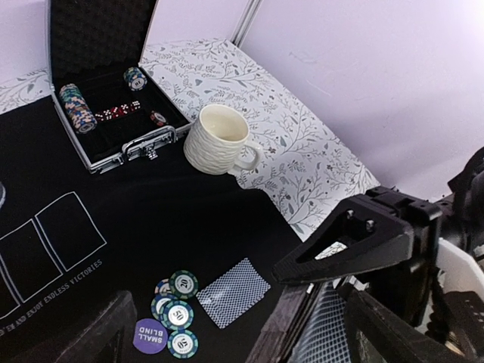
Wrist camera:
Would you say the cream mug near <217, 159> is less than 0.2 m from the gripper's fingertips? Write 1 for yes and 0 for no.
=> 0
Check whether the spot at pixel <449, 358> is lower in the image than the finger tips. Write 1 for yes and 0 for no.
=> 1
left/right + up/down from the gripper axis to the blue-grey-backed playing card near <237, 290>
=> left: 0.004 m, then down: 0.210 m
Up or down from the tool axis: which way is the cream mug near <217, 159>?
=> down
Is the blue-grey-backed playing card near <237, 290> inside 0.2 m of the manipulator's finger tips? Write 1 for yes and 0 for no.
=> 0
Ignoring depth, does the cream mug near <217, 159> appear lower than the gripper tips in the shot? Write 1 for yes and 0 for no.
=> 0
